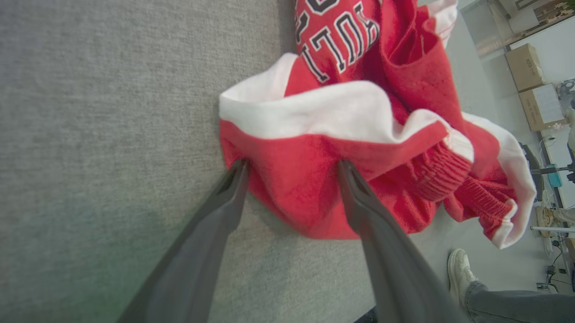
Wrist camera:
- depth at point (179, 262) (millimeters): 60
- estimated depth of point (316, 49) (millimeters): 105
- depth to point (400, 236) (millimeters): 67
